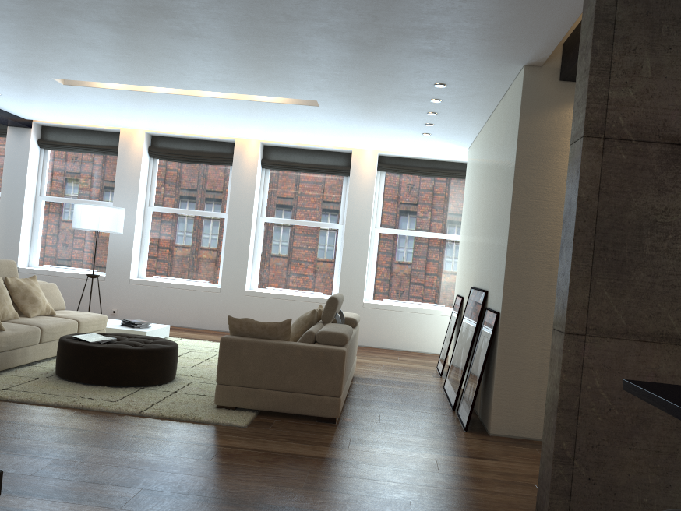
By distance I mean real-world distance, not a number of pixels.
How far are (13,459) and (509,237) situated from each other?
381cm

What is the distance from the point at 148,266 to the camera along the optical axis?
11218mm

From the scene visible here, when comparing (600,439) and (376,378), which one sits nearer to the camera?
(600,439)

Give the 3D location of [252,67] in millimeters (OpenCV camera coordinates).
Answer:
(-819, -1758, 6461)

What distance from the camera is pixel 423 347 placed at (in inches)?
415

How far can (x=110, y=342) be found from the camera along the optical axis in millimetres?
6197

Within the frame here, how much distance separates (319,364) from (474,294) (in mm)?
2338

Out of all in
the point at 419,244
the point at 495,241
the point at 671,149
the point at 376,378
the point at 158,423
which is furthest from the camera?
the point at 419,244

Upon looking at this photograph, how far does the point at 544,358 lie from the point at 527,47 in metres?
2.42

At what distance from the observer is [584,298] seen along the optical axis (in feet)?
11.5

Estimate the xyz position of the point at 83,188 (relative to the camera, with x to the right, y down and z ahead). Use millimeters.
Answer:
(-4195, -1102, 11347)

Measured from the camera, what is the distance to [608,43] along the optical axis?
3503mm

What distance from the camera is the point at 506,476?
14.6 feet

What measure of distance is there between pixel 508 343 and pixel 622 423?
2.07 meters

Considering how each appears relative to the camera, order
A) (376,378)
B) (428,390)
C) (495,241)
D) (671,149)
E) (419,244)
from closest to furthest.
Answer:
(671,149)
(495,241)
(428,390)
(376,378)
(419,244)

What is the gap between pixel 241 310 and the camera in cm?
1076

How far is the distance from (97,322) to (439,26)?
5.14 meters

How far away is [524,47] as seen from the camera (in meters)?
5.12

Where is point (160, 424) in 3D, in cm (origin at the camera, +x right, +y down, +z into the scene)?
(-128, 120, 492)

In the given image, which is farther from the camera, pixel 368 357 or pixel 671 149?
pixel 368 357

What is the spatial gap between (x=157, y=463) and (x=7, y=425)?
1.20 meters

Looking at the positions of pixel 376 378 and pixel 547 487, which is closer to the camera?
pixel 547 487

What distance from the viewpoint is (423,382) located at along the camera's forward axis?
7837 mm
